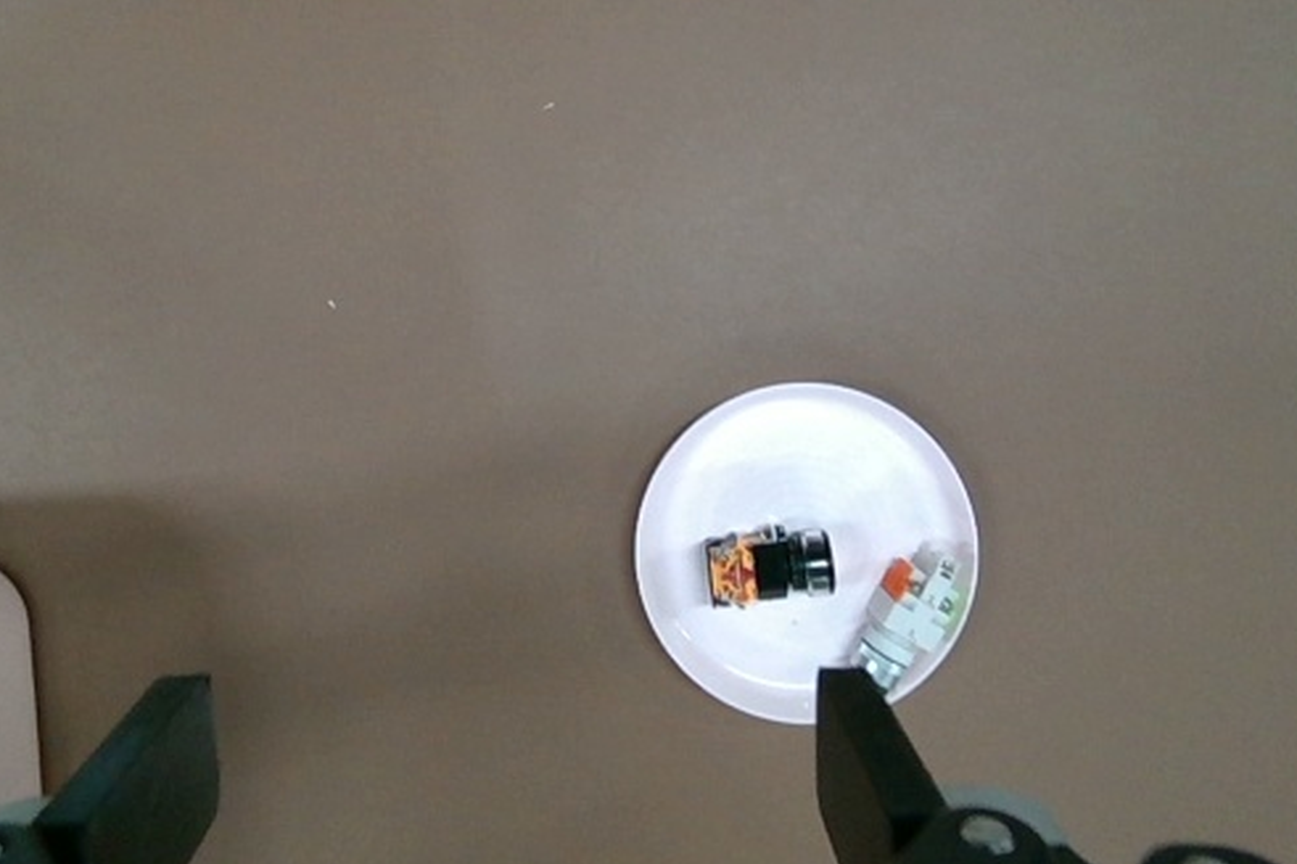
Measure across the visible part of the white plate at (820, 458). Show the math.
Physical size ≈ 18.3 cm
Opposite edges: (637, 553), (976, 553)
Size in pixels = 976 - 637 = 339 px
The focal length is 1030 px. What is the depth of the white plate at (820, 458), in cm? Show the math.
Distance = focal length * physical size / size in pixels = 1030 * 18.3 / 339 = 55.6 cm
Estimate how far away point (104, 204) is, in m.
0.596
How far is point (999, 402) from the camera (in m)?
0.565
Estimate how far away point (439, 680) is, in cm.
57.8
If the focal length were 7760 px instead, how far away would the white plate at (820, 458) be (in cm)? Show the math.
Distance = focal length * physical size / size in pixels = 7760 * 18.3 / 339 = 418.9 cm
